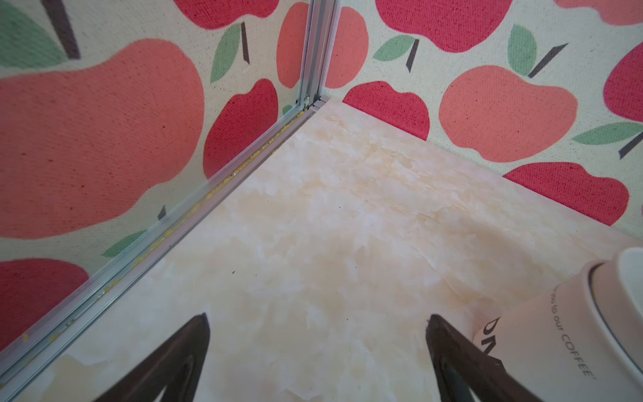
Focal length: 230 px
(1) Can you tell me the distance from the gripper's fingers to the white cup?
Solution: 5.9 inches
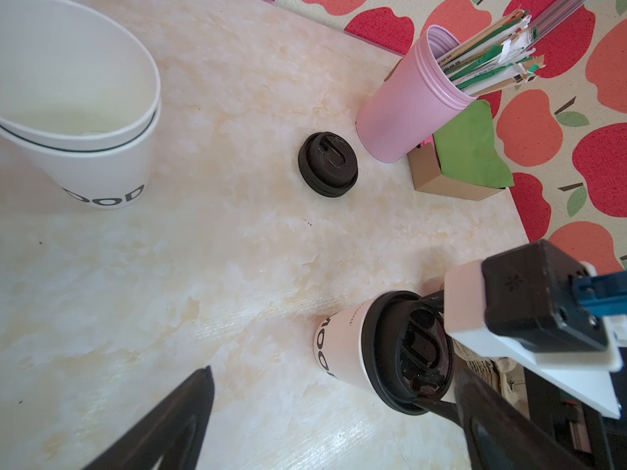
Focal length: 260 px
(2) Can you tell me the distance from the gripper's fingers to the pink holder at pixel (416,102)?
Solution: 13.8 inches
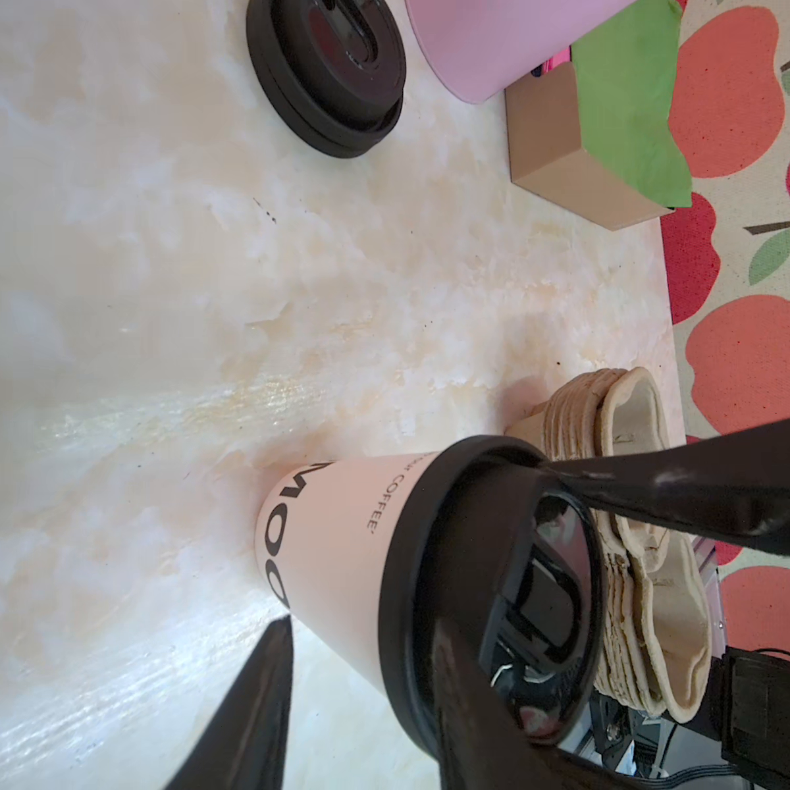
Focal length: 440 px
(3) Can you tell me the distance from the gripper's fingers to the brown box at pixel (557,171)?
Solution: 14.1 inches
